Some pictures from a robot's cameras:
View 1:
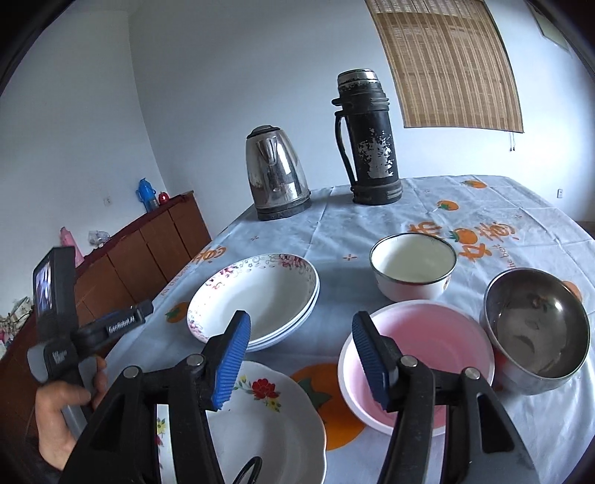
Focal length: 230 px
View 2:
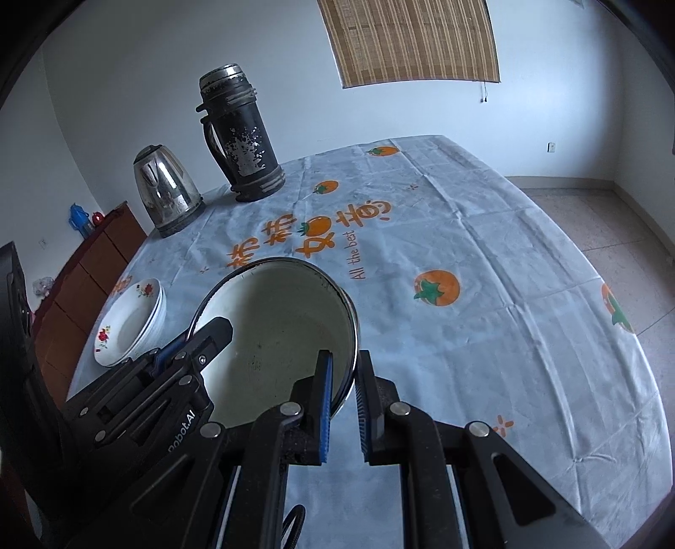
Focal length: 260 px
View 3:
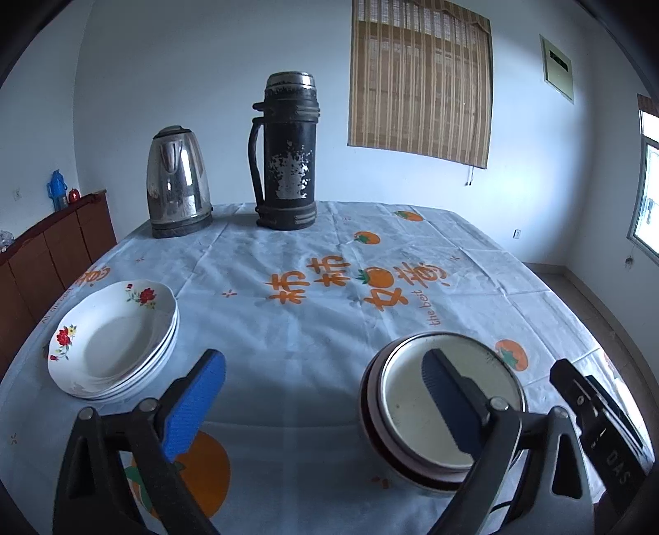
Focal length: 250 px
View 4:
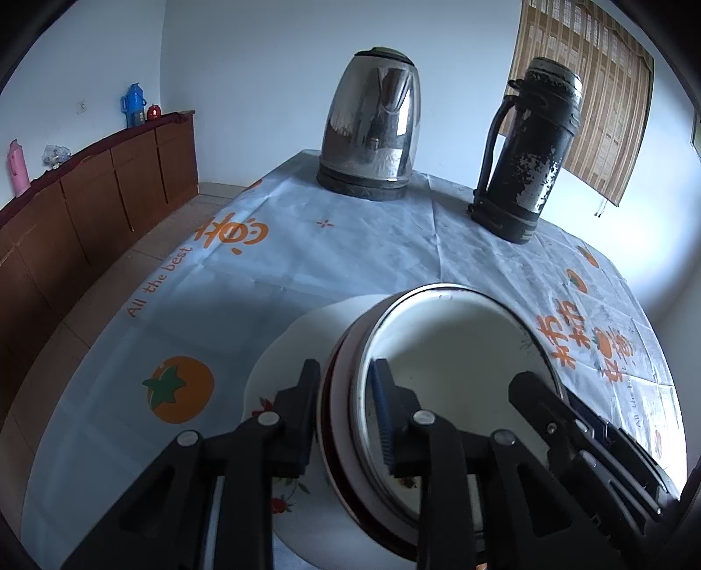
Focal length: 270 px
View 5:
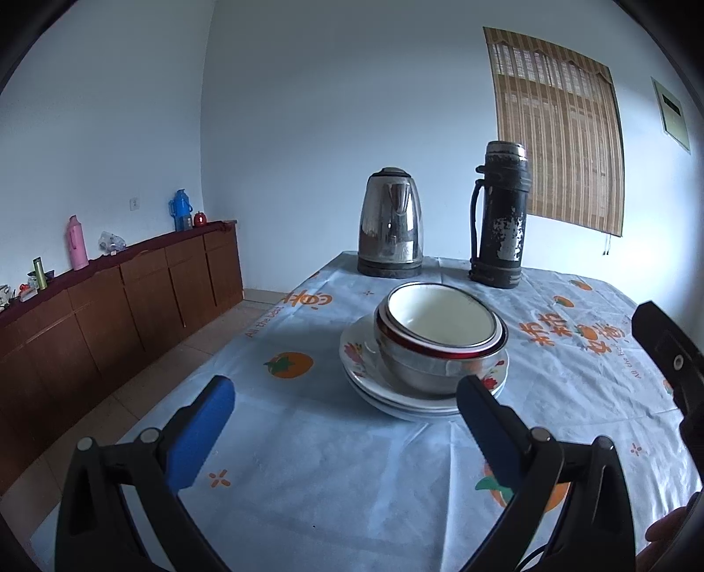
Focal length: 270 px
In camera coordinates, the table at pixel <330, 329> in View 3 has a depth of 0.3 m.
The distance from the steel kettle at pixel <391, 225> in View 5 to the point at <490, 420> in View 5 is 0.5 m.
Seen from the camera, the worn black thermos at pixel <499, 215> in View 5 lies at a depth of 0.5 m.
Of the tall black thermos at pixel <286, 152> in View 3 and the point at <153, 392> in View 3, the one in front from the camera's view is the point at <153, 392> in View 3.
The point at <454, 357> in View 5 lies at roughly 0.2 m from the camera.
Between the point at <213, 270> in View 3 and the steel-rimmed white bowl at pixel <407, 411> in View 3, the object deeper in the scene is the point at <213, 270> in View 3.
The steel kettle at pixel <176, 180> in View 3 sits 0.4 m from the camera.
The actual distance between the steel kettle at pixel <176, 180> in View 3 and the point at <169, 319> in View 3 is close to 0.4 m.
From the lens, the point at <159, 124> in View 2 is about 1.3 m away.
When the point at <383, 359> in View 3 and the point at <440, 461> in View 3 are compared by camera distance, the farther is the point at <383, 359> in View 3.
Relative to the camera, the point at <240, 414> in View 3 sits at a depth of 0.2 m.
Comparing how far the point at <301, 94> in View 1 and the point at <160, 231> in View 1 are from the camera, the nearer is the point at <301, 94> in View 1.
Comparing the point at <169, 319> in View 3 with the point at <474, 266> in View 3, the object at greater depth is the point at <474, 266> in View 3.
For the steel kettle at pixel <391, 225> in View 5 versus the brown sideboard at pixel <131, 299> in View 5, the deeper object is the brown sideboard.
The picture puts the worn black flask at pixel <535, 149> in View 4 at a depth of 0.3 m.
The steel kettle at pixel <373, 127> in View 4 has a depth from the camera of 0.3 m.
